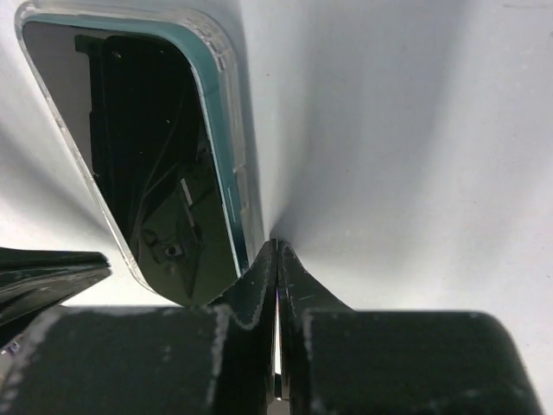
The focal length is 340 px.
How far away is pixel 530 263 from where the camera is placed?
113mm

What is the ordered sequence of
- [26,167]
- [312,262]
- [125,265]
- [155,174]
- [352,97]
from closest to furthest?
[352,97] → [155,174] → [312,262] → [26,167] → [125,265]

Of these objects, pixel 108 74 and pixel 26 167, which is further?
pixel 26 167

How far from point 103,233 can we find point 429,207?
0.577 ft

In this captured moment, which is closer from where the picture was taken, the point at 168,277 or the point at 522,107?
the point at 522,107

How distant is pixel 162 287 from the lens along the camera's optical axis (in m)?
0.181

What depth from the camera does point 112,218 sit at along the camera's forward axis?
15.2cm

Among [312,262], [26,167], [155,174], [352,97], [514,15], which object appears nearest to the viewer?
[514,15]

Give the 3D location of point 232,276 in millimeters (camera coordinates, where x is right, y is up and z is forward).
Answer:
(-21, -29, 146)

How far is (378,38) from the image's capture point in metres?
0.085

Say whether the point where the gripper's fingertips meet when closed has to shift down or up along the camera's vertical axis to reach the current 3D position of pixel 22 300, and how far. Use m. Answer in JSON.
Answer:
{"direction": "down", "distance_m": 0.027}

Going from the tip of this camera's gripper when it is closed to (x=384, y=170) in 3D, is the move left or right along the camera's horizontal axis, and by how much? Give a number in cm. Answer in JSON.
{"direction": "right", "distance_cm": 3.5}

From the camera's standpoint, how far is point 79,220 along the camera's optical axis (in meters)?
0.195

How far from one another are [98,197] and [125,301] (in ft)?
0.411

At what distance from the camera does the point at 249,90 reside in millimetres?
106

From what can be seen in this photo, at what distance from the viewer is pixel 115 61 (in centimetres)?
9.8

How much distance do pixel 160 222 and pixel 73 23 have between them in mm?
74

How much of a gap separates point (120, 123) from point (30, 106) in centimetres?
6.6

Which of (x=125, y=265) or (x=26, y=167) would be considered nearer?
(x=26, y=167)

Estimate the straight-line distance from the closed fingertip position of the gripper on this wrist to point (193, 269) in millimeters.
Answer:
41

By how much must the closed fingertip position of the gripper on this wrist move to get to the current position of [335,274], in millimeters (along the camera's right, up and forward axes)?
(26, -12, 1)

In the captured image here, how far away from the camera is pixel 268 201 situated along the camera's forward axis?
0.441 feet

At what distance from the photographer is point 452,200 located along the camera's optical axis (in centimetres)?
10.7

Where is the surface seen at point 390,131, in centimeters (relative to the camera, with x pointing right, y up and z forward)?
(3.3, 2.3, 10.0)

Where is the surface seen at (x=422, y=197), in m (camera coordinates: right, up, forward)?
(0.047, 0.004, 0.110)

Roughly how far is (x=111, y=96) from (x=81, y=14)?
0.024 m
